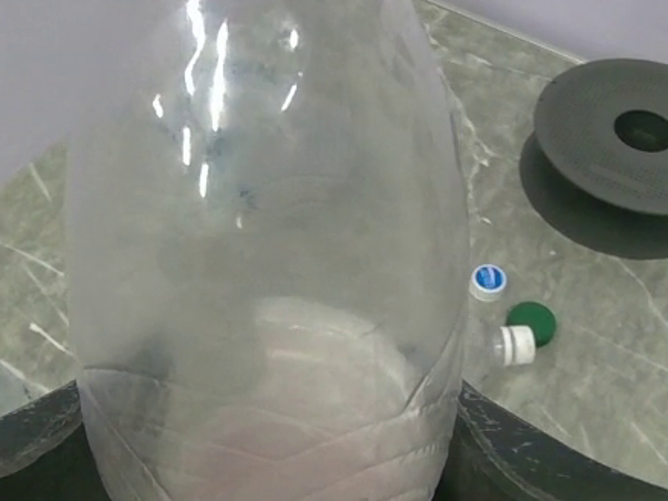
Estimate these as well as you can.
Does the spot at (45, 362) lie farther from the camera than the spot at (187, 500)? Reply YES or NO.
YES

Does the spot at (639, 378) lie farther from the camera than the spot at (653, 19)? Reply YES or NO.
NO

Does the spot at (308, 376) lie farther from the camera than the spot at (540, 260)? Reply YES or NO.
NO

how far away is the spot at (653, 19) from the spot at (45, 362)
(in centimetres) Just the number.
71.8

